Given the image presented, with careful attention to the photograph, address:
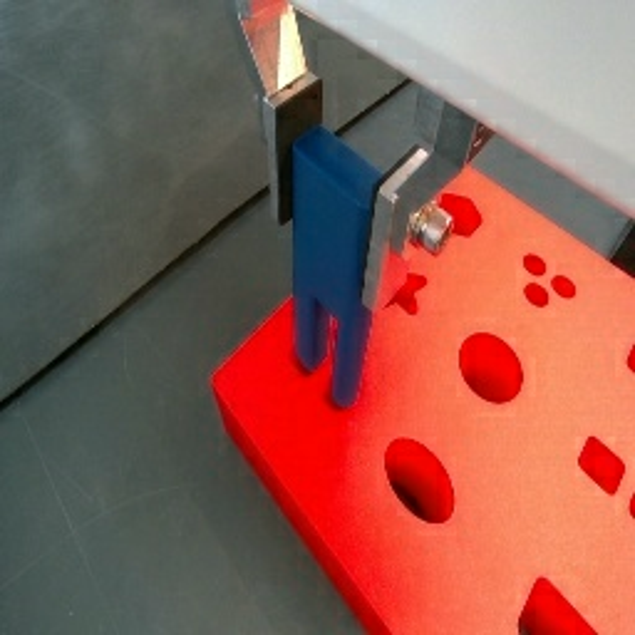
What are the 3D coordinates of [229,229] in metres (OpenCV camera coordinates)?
(-0.071, -0.060, 0.343)

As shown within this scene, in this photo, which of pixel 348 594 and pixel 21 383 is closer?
pixel 348 594

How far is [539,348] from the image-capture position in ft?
0.742

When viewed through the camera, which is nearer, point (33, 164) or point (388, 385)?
point (388, 385)

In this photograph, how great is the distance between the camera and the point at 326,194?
133 millimetres

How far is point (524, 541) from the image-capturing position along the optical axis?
7.03 inches

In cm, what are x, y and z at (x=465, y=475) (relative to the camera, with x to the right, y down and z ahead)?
(7.7, 5.8, 19.3)

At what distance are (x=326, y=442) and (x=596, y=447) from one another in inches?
5.62

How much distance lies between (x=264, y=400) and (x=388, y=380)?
69mm

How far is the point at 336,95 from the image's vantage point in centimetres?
39.1

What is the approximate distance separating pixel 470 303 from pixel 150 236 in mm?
238

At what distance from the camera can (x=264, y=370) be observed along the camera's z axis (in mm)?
221

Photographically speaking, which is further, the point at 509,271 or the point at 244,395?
the point at 509,271

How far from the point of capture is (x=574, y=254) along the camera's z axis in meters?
0.260

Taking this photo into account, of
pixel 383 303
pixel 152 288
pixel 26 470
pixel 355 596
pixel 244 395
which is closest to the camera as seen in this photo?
pixel 383 303

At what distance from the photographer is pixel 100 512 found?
234 millimetres

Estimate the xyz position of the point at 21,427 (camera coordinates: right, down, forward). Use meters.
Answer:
(-0.195, 0.054, 0.259)

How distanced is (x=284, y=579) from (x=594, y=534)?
0.510ft

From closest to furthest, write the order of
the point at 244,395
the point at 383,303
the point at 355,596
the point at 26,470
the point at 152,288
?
the point at 383,303 → the point at 355,596 → the point at 244,395 → the point at 26,470 → the point at 152,288

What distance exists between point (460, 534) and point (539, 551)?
0.036 meters

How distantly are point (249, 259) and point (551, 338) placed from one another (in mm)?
223

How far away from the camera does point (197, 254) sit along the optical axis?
1.081 ft

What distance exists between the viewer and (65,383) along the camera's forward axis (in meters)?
0.274
